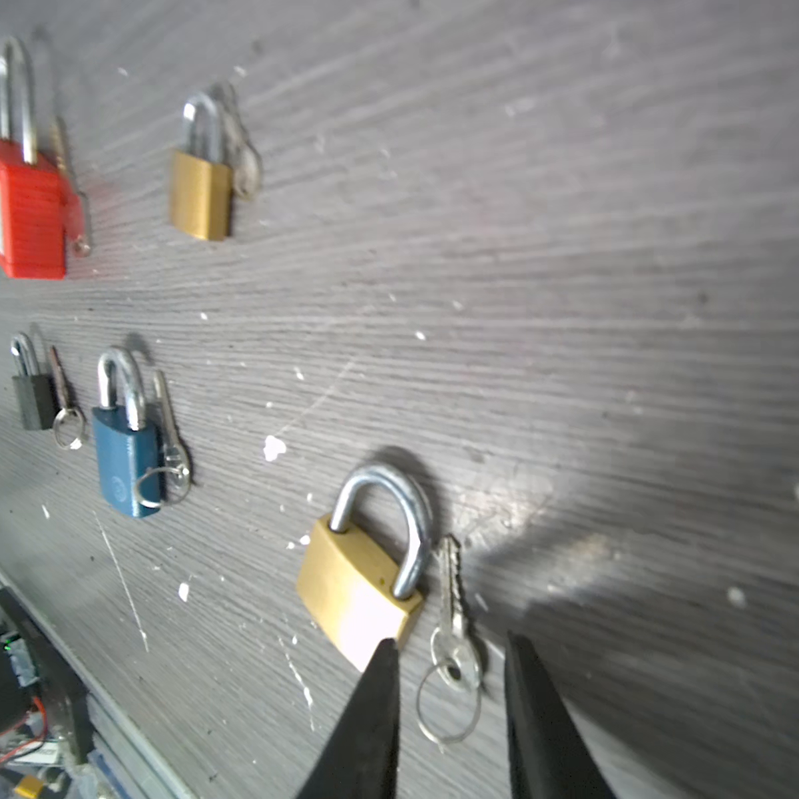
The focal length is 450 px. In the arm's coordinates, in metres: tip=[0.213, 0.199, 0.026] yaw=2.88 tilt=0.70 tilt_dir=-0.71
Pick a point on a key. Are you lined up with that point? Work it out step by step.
Key: at (452, 594)
Where the gripper would land if it went straight down: (483, 625)
Error right in the image ≈ -0.009 m
Error up in the image ≈ 0.005 m
Image right, in the arm's axes = (cos(yaw), sin(yaw)) = (cos(2.88), sin(2.88)) = (-0.966, 0.259)
Image up, in the arm's axes = (-sin(yaw), cos(yaw)) = (-0.259, -0.966)
Move = error right × image right + error up × image up = -0.009 × (-0.966, 0.259) + 0.005 × (-0.259, -0.966) = (0.007, -0.007) m
Target = tip + move = (0.213, 0.199) + (0.007, -0.007) = (0.220, 0.192) m
Length of the move = √(0.007² + (-0.007)²) = 0.010 m
Lined up (within 0.02 m)? 0.010 < 0.02, so yes
